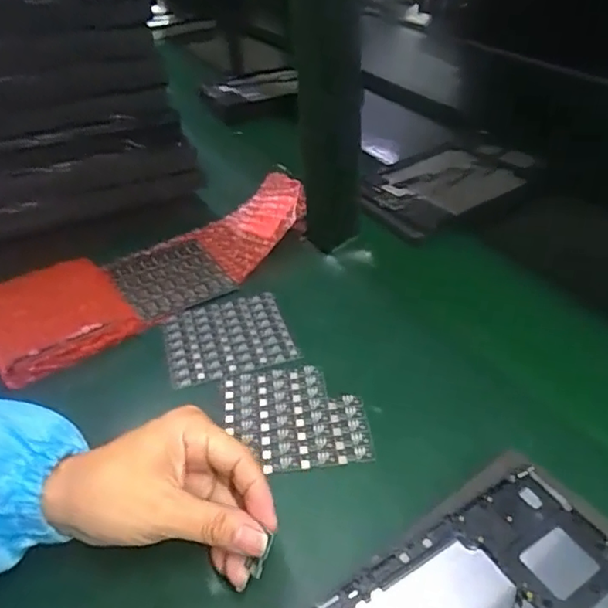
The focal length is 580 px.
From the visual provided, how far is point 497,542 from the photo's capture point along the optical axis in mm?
305

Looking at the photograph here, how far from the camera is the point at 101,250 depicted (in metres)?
0.595

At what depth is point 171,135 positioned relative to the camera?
1.916 feet

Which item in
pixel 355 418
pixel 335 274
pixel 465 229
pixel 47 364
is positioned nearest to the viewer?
pixel 355 418

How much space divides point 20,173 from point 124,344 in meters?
0.199

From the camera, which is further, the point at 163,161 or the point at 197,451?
the point at 163,161

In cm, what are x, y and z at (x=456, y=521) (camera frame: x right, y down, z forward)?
(8.3, 11.9, 31.3)

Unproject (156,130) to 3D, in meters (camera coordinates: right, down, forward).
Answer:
(-0.147, -0.173, 0.577)

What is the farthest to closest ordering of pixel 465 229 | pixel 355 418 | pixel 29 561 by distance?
pixel 465 229 → pixel 355 418 → pixel 29 561

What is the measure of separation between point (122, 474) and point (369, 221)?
0.413 m

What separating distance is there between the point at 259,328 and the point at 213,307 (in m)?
0.052

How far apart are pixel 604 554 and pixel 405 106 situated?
0.774 meters

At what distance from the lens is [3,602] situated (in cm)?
32.2

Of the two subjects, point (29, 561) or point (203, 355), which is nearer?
point (29, 561)

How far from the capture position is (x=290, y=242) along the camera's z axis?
0.592 metres

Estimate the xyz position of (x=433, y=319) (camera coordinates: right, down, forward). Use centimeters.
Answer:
(10.8, 1.3, 47.8)

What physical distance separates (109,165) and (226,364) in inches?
9.96

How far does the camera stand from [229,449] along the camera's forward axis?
314 mm

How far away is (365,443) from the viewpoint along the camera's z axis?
39.2 centimetres

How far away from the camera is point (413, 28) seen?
1.411 metres

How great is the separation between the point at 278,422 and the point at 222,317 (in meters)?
0.132

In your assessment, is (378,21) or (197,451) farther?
(378,21)

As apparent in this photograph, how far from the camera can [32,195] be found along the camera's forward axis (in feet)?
1.822
